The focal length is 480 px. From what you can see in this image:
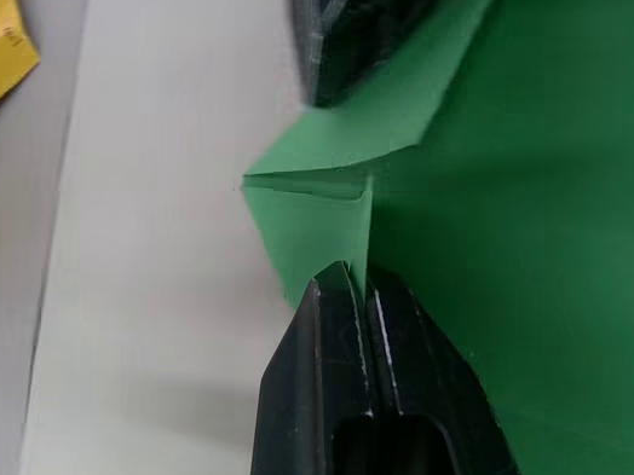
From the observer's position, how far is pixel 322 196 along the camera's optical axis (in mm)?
114

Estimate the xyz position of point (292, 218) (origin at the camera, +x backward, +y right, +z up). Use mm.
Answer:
(-117, -6, 5)

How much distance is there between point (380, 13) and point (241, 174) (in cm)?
6.2

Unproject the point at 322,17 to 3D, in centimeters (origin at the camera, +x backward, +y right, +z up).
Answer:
(-8.6, 0.1, 3.9)

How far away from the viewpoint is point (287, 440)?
58mm

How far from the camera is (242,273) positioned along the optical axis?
0.417 feet

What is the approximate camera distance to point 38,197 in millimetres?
212

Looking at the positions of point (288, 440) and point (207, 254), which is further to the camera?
point (207, 254)

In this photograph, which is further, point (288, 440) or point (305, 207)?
point (305, 207)

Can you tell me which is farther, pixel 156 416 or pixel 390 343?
pixel 156 416

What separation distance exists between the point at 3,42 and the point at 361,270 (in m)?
0.24

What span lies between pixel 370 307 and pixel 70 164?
17.4 centimetres

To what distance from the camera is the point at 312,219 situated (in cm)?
11.2

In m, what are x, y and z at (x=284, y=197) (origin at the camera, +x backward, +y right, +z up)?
(-0.121, -0.008, 0.010)

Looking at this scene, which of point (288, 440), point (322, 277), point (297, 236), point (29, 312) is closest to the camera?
point (288, 440)

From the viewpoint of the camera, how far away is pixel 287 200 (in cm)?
12.0

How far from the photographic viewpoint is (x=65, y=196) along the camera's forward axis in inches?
7.75

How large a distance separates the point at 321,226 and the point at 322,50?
0.04 metres

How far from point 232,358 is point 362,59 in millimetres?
80

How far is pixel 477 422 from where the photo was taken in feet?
0.20

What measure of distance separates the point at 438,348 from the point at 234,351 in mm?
69

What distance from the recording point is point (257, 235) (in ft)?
0.41

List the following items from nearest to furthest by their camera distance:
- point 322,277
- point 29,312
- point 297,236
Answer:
point 322,277 → point 297,236 → point 29,312
